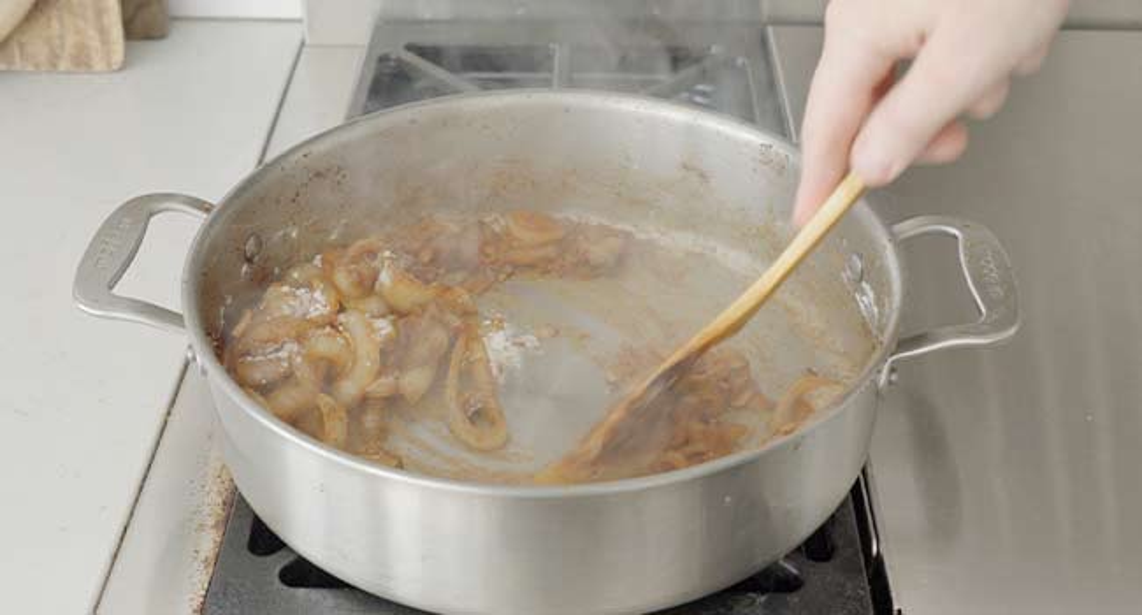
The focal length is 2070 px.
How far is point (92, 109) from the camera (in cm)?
112.0
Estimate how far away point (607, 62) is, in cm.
113.5
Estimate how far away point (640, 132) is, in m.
0.978
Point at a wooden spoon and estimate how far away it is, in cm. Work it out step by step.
Pixel: (710, 334)
Endpoints: (549, 471), (861, 183)
Apparent size = √((861 − 549)² + (471 − 183)²) = 425 px
Real size ≈ 17.0 cm
Depth = focal length × real size ÷ apparent size = 2070 × 17.0 ÷ 425 = 82.8 cm
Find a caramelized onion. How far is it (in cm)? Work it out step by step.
Pixel: (475, 396)
Endpoints: (464, 331), (484, 448)
Apparent size = √((484 − 464)² + (448 − 331)²) = 119 px
Real size ≈ 5.3 cm
Depth = focal length × real size ÷ apparent size = 2070 × 5.3 ÷ 119 = 92.2 cm
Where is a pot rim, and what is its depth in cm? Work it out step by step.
Pixel: (498, 489)
Endpoints: (187, 299), (898, 299)
Apparent size = 898 − 187 = 711 px
Real size ≈ 26.8 cm
Depth = focal length × real size ÷ apparent size = 2070 × 26.8 ÷ 711 = 78.0 cm
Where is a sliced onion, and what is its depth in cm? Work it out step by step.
Pixel: (361, 359)
Endpoints: (352, 405), (364, 315)
Apparent size = √((364 − 352)² + (405 − 315)²) = 91 px
Real size ≈ 4.0 cm
Depth = focal length × real size ÷ apparent size = 2070 × 4.0 ÷ 91 = 91.0 cm
